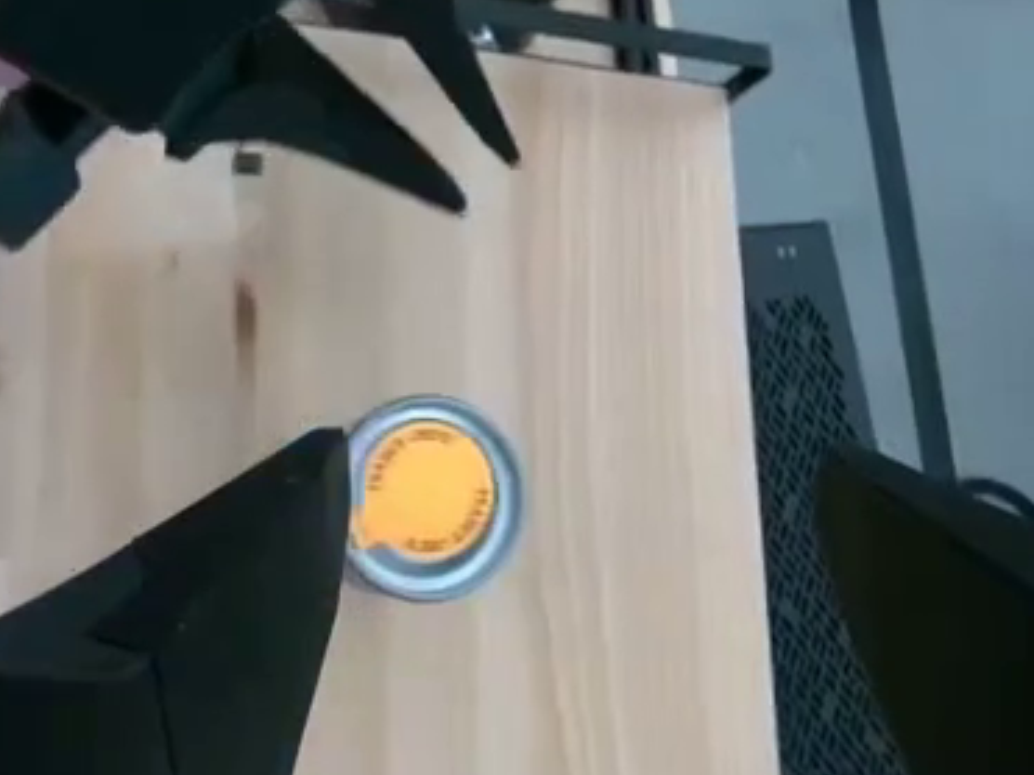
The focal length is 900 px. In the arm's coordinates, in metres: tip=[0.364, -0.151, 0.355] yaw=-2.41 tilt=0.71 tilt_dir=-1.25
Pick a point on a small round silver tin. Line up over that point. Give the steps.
Small round silver tin: pixel (416, 578)
Going straight down, the gripper lands at: (393, 526)
Offset right in the picture: about 0.006 m
Offset up in the picture: about -0.012 m
Picture right, in the arm's axes = (cos(yaw), sin(yaw)) = (cos(-2.41), sin(-2.41)) = (-0.744, -0.668)
Picture up, in the arm's axes = (-sin(yaw), cos(yaw)) = (0.668, -0.744)
Move = offset right * picture right + offset up * picture up = 0.006 * (-0.744, -0.668) + (-0.012) * (0.668, -0.744) = (-0.012, 0.005) m
New position = tip + move = (0.364, -0.151) + (-0.012, 0.005) = (0.352, -0.146) m
Length of the move = sqrt((-0.012)^2 + 0.005^2) = 0.013 m
Lined up before moving (within 0.02 m)? 0.013 < 0.02, so yes
